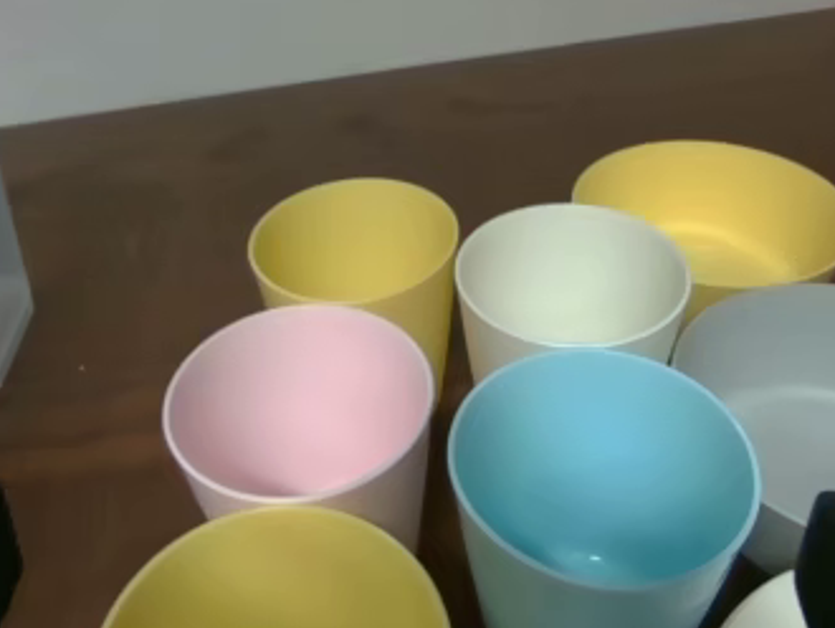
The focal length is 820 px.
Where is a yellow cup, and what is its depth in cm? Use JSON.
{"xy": [282, 614], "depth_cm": 21.1}
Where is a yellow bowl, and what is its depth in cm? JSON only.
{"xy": [355, 244], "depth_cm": 33.4}
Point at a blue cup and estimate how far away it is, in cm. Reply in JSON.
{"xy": [600, 459], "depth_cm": 25.2}
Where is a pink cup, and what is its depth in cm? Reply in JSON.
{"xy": [304, 391], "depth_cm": 27.5}
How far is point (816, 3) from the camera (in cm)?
66.6
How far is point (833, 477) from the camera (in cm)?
29.5
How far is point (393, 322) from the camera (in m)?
0.273
